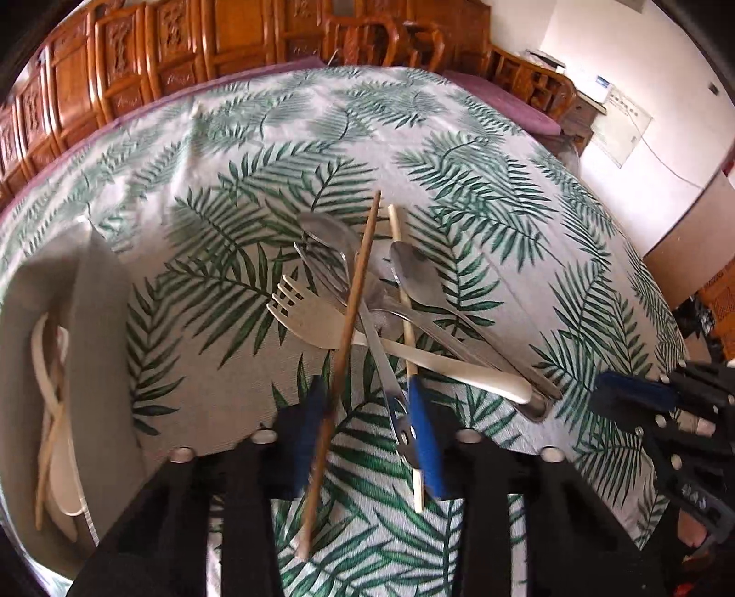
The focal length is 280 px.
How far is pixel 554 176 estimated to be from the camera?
0.939 feet

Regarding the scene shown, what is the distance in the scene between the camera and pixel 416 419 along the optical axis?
0.10 metres

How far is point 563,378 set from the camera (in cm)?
15.2

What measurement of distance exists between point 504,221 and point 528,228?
1.07 inches

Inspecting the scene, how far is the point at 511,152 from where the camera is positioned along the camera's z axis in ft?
0.95

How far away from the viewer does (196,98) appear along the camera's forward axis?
0.989 feet

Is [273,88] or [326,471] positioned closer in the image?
[326,471]

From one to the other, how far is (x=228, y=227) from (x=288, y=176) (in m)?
0.07

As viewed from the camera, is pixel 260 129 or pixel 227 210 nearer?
pixel 227 210

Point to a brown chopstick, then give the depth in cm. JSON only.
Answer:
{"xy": [348, 316], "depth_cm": 14.7}

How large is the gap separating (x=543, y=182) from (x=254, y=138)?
0.33 m

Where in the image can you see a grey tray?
[96, 321]

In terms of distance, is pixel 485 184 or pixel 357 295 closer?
pixel 357 295

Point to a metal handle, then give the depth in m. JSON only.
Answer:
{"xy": [397, 408], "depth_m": 0.133}

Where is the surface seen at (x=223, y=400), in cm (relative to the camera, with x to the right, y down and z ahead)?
(-7.3, 4.4, 12.4)

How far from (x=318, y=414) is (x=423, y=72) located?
656mm

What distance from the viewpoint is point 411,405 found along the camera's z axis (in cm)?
10.5

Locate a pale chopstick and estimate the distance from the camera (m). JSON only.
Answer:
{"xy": [407, 331], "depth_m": 0.152}

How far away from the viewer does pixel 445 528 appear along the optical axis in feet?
0.35

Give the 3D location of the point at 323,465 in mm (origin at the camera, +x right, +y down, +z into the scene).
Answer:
(-20, 71, 116)

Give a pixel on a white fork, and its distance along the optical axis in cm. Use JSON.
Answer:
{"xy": [317, 326], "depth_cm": 14.5}

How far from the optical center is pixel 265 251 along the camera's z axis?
0.17 meters
